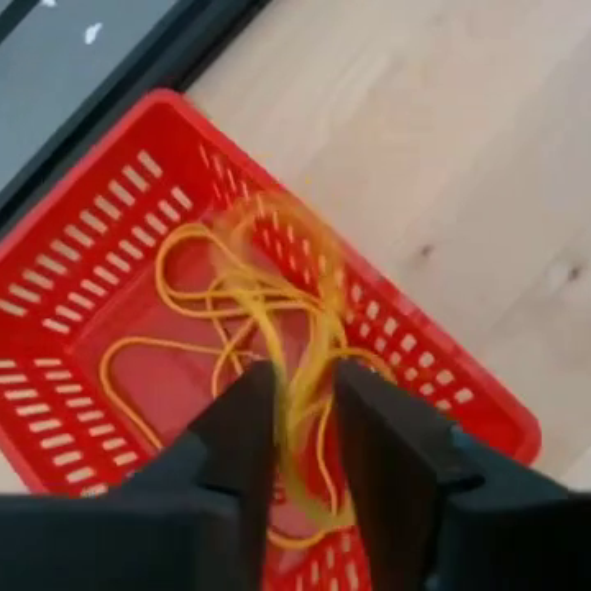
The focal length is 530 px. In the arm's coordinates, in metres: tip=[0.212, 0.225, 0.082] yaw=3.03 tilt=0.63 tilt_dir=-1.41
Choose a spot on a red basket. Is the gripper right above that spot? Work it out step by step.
Red basket: at (56, 312)
Going straight down, the gripper lands at: (332, 414)
Error right in the picture ≈ -0.101 m
Error up in the picture ≈ 0.038 m
Picture right, in the arm's axes = (cos(yaw), sin(yaw)) = (cos(3.03), sin(3.03)) = (-0.994, 0.111)
Picture up, in the arm's axes = (-sin(yaw), cos(yaw)) = (-0.111, -0.994)
Move = error right × picture right + error up × picture up = -0.101 × (-0.994, 0.111) + 0.038 × (-0.111, -0.994) = (0.096, -0.049) m
Target = tip + move = (0.212, 0.225) + (0.096, -0.049) = (0.308, 0.176) m
Distance to move = √(0.096² + (-0.049)²) = 0.108 m
Lined up (within 0.02 m)? 0.108 ≥ 0.02, so no
